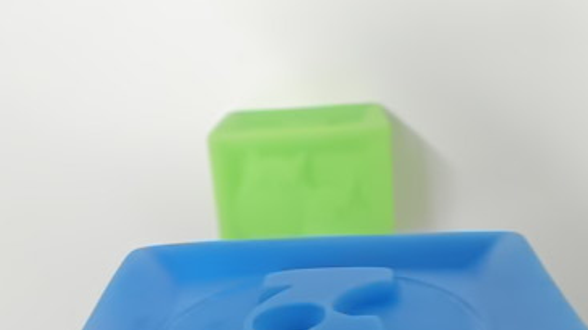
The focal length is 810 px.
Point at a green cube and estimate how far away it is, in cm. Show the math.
Position in the image: (295, 171)
Opposite edges: (212, 174), (391, 168)
Size in pixels = √((391 - 212)² + (174 - 168)²) = 179 px
Real size ≈ 5.4 cm
Depth = focal length × real size / size in pixels = 810 × 5.4 / 179 = 24.4 cm
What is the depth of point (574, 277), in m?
0.309
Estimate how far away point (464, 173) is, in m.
0.298
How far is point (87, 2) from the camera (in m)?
0.280
